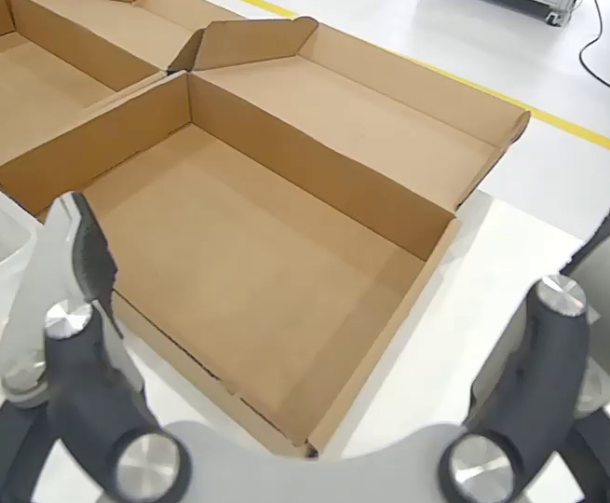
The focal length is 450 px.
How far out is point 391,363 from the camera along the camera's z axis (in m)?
0.36

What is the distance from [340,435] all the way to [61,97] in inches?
18.70

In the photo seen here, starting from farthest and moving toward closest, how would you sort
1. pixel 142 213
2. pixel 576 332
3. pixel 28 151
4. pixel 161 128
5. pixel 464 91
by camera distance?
pixel 464 91 → pixel 161 128 → pixel 142 213 → pixel 28 151 → pixel 576 332

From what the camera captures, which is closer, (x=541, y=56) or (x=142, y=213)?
(x=142, y=213)

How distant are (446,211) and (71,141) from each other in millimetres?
337

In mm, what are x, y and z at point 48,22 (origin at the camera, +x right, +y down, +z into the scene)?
(-327, -285, 532)

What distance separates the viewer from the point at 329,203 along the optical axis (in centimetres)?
45.1

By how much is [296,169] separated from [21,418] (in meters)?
0.38

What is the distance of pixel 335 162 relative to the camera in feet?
1.35

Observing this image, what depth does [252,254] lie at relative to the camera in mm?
410

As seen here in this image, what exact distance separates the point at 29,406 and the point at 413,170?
36.8 cm

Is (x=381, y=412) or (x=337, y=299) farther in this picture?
(x=337, y=299)

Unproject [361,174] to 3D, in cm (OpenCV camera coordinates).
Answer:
(5.0, -7.0, 40.4)

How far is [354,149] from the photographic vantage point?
41.5 centimetres

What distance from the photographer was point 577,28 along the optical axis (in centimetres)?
227.8

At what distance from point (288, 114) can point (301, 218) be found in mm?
106

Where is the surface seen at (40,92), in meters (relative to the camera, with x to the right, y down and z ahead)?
(-0.316, -0.186, 0.518)

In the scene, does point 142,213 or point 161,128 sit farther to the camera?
point 161,128

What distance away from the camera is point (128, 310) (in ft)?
1.17

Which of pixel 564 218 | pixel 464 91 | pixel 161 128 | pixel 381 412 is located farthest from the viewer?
pixel 564 218

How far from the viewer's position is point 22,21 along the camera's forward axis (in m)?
0.57

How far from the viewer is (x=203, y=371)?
32.0 cm

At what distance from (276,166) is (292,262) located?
115mm
